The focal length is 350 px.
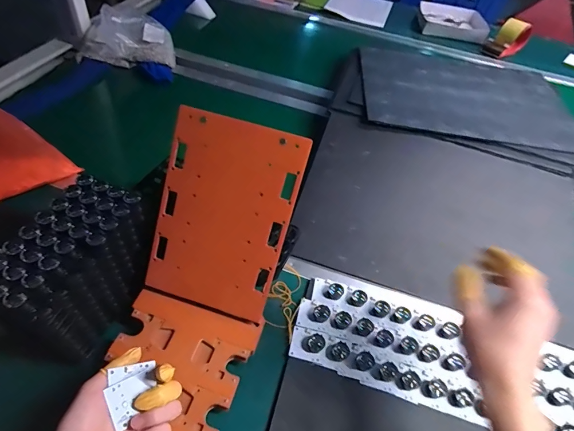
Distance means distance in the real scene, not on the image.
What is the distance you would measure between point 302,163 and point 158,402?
0.29m

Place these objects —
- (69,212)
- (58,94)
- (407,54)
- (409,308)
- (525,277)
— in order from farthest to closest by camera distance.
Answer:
(407,54) → (58,94) → (409,308) → (69,212) → (525,277)

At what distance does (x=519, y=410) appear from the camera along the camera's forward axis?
30.4cm

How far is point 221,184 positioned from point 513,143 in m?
0.65

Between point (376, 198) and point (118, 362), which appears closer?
point (118, 362)

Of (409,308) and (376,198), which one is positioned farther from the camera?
(376,198)

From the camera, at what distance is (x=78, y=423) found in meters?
0.30

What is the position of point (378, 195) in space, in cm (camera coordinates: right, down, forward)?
(16.7, -3.6, 67.6)

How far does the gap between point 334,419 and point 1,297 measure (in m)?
0.39

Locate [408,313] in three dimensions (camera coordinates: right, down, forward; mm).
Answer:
(173, 141, 516)

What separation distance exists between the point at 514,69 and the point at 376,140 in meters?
0.48

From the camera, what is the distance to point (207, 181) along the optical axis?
418 millimetres

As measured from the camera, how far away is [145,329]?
42.7 centimetres

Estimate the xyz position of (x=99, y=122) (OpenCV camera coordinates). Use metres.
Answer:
(-0.471, -0.233, 0.874)

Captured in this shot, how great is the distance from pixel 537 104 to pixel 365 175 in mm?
508

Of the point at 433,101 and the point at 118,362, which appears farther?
the point at 433,101

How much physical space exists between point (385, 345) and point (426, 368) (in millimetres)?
59

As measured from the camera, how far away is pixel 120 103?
0.89 metres

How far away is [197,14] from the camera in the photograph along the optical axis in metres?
1.09

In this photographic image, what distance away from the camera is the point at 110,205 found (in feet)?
1.38

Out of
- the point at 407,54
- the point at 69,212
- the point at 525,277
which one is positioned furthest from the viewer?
the point at 407,54

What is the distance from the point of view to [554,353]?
0.51 m

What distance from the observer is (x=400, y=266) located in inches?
22.82
